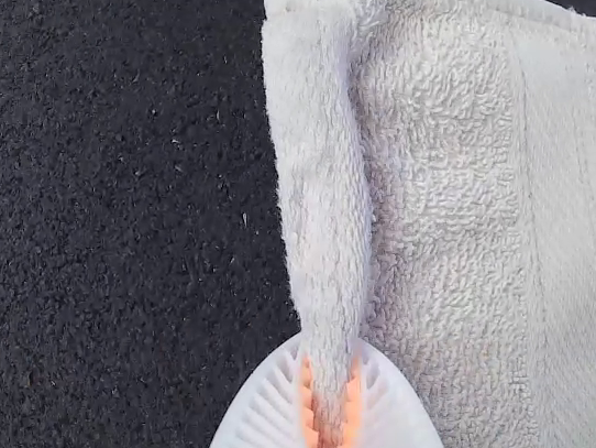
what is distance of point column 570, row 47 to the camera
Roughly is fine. It's roughly 6 in from the lens.
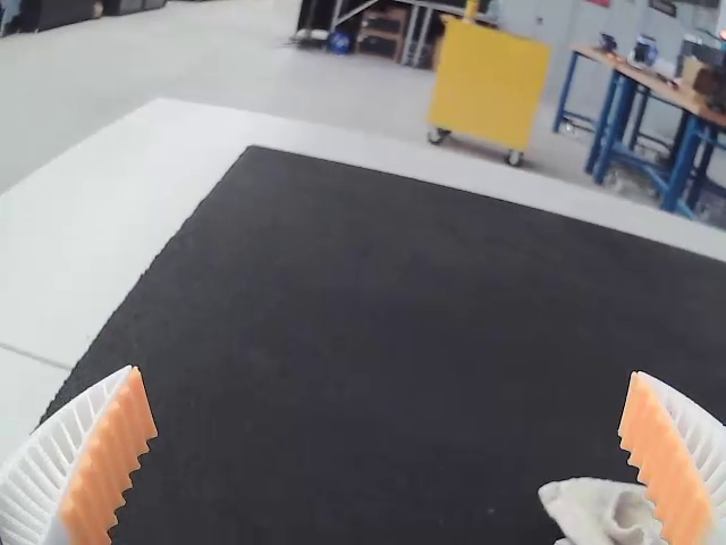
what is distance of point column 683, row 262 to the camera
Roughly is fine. It's roughly 33 in from the lens.
